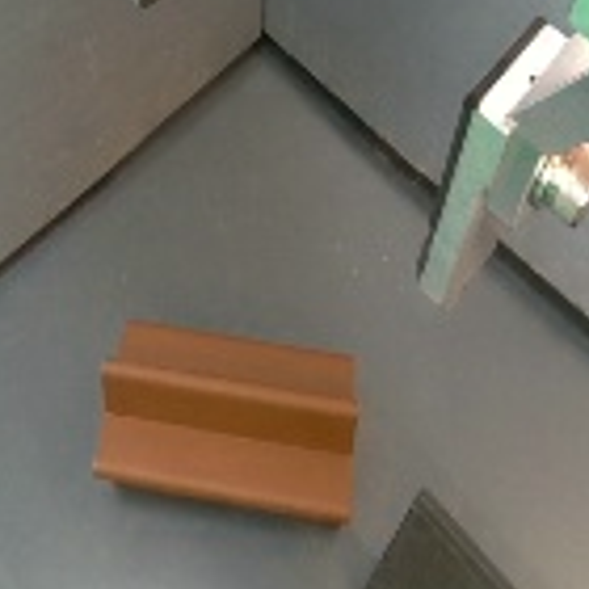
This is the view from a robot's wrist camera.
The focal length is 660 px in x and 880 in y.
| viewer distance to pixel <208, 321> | 32.5 cm. |
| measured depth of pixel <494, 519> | 29.4 cm. |
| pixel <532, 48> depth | 11.5 cm. |
